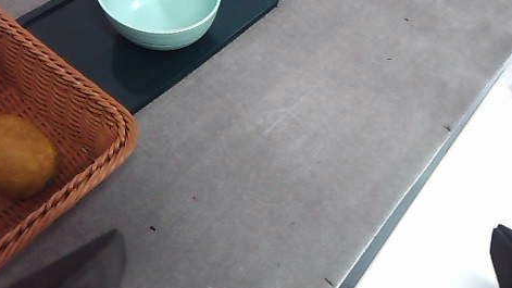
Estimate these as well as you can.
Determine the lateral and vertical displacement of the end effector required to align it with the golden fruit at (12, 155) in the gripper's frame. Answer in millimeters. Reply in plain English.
Go 227 mm left and 85 mm down.
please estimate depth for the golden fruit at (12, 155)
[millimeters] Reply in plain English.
It's about 377 mm away.
